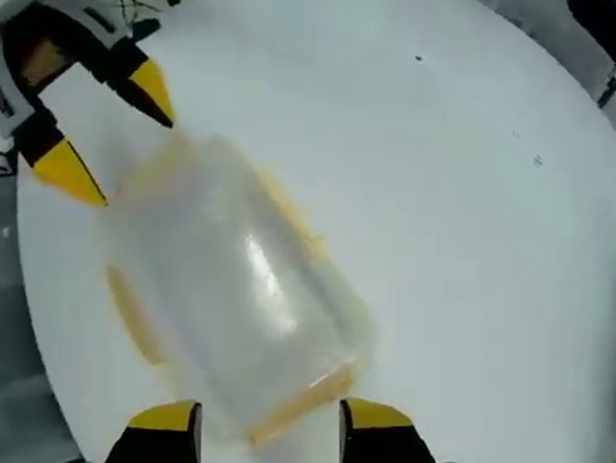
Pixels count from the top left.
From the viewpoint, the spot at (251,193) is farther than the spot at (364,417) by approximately 6 inches.
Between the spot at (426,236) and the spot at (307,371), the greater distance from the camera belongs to the spot at (426,236).
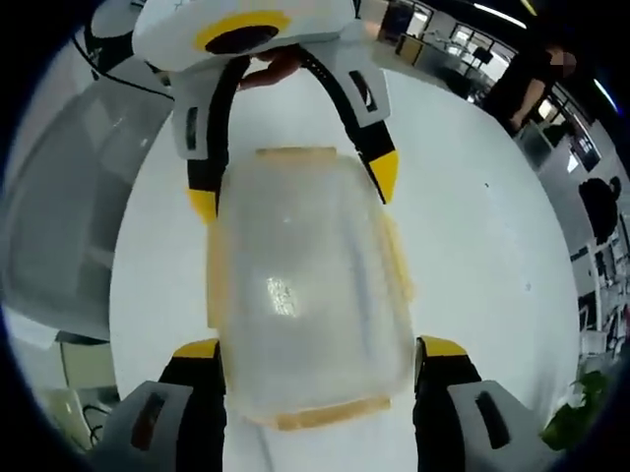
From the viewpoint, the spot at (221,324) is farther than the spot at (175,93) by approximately 3 inches.
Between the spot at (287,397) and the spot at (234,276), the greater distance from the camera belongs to the spot at (234,276).
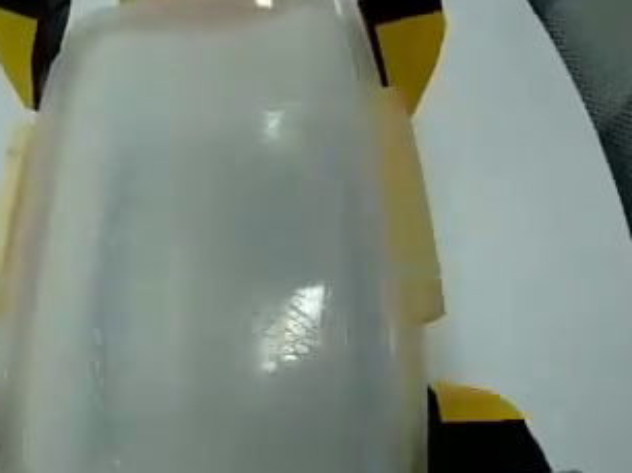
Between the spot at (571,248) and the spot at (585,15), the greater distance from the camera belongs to the spot at (585,15).
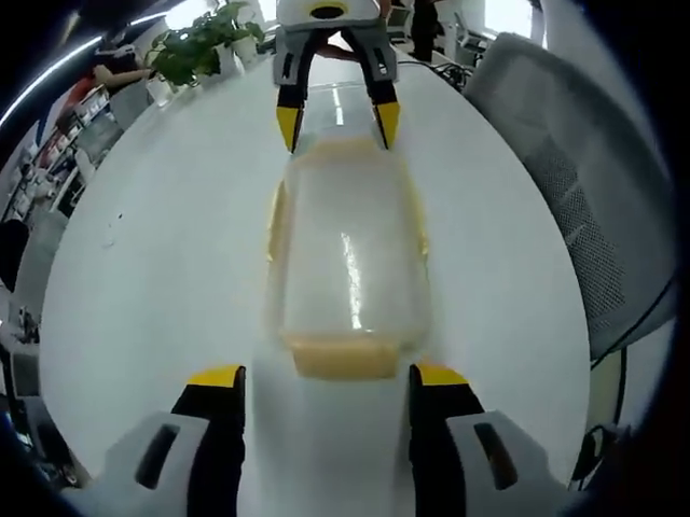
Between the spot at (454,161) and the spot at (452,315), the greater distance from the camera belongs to the spot at (454,161).
